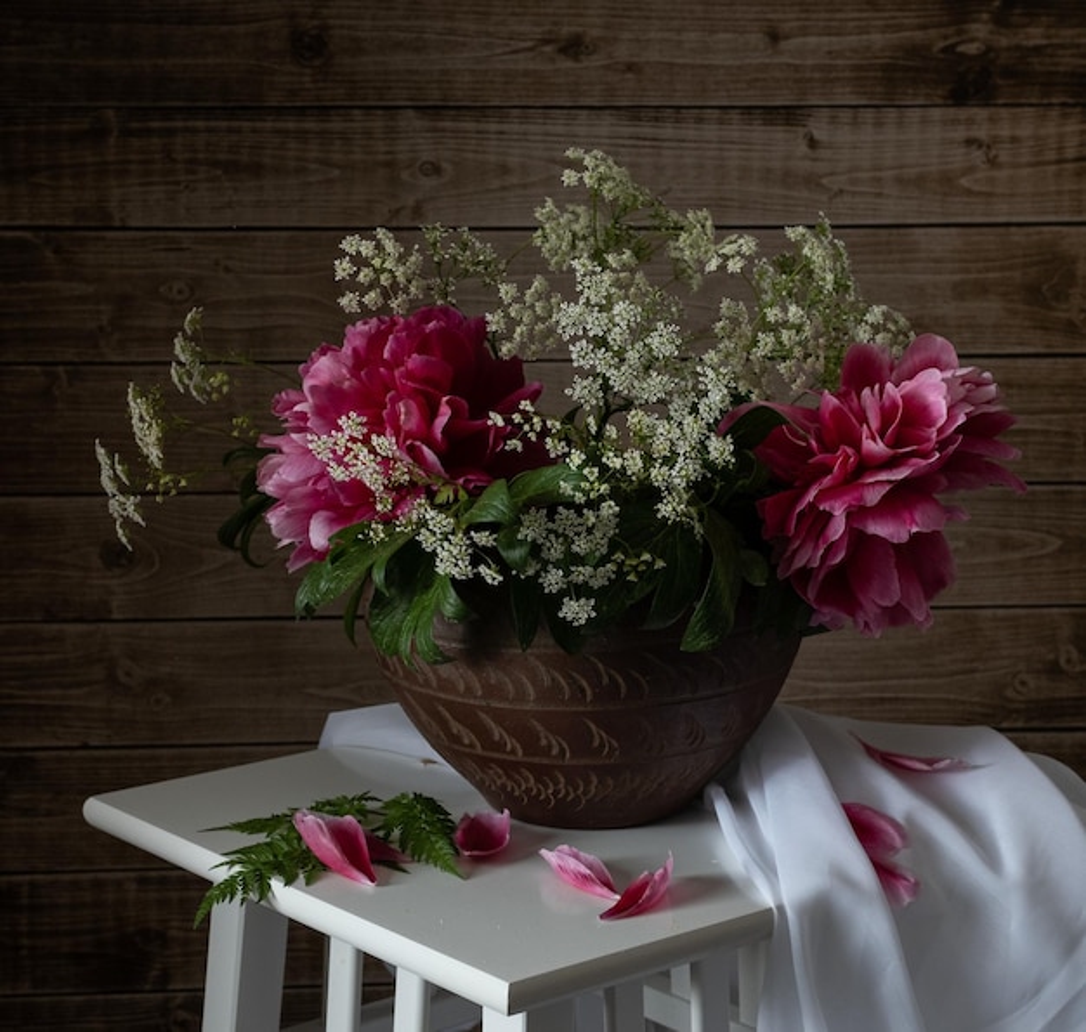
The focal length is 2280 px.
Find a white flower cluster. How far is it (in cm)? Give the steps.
Pixel: (625, 358)
Opposite edges: (344, 472), (849, 269)
Apparent span = √((849 − 344)² + (472 − 269)²) = 544 px
True span ≈ 29.1 cm
Depth = focal length × true span ÷ apparent span = 2280 × 29.1 ÷ 544 = 122.0 cm
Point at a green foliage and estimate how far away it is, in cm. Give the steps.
Pixel: (299, 862)
Opposite edges: (205, 894), (451, 817)
Apparent span = √((451 − 205)² + (894 − 817)²) = 258 px
True span ≈ 13.7 cm
Depth = focal length × true span ÷ apparent span = 2280 × 13.7 ÷ 258 = 121.1 cm
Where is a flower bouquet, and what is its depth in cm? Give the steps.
Pixel: (618, 455)
Opposite edges: (98, 448), (1007, 427)
Apparent span = √((1007 − 98)² + (448 − 427)²) = 909 px
True span ≈ 46.8 cm
Depth = focal length × true span ÷ apparent span = 2280 × 46.8 ÷ 909 = 117.4 cm
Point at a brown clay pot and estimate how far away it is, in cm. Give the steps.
Pixel: (590, 718)
Opposite edges: (413, 722), (767, 711)
Apparent span = √((767 − 413)² + (722 − 711)²) = 354 px
True span ≈ 18.8 cm
Depth = focal length × true span ÷ apparent span = 2280 × 18.8 ÷ 354 = 121.1 cm
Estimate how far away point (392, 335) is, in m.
1.171
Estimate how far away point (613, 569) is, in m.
1.137
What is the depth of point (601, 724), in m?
1.198
